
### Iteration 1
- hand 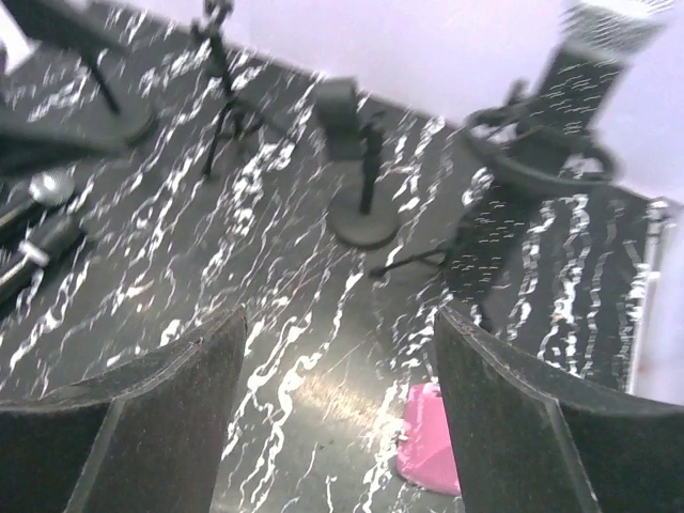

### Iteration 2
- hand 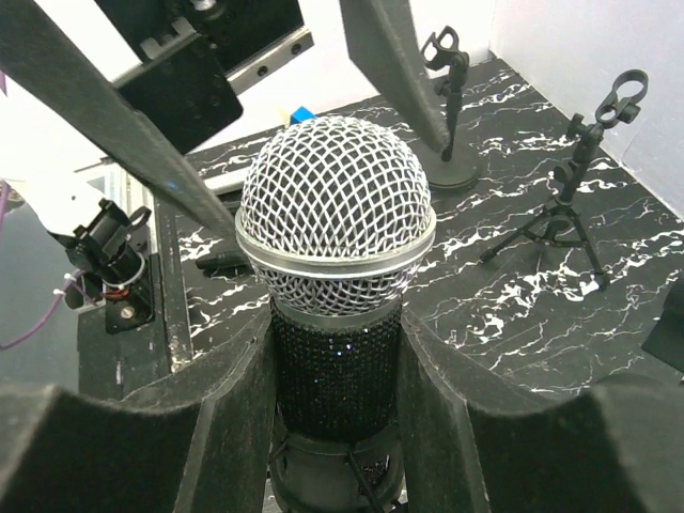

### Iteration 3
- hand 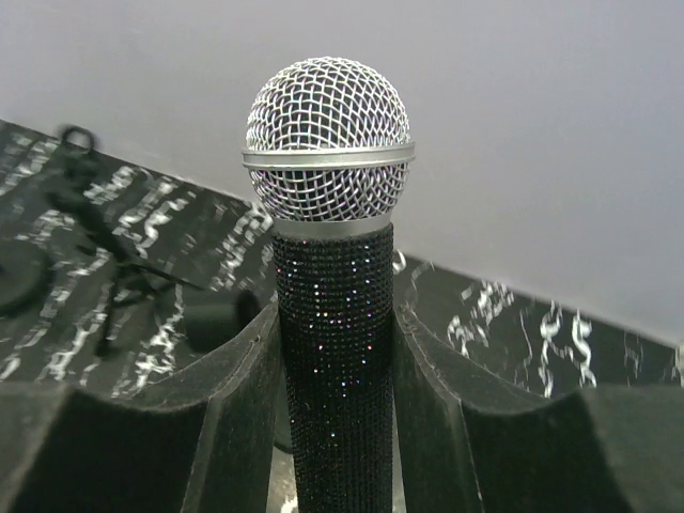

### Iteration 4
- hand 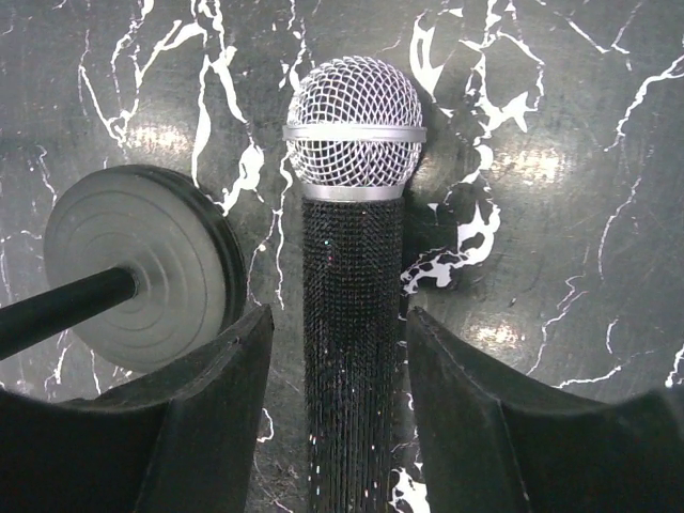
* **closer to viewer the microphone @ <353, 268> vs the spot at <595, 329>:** the microphone @ <353, 268>
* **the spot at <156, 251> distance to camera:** 198 mm
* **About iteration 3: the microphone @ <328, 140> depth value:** 109 mm
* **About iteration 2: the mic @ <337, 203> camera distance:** 96 mm
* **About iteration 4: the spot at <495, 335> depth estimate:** 189 mm
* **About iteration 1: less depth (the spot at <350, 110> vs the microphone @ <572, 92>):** the microphone @ <572, 92>
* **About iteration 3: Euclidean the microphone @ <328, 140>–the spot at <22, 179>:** 754 mm
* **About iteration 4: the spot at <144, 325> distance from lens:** 212 mm
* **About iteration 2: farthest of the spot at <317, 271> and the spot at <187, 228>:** the spot at <187, 228>
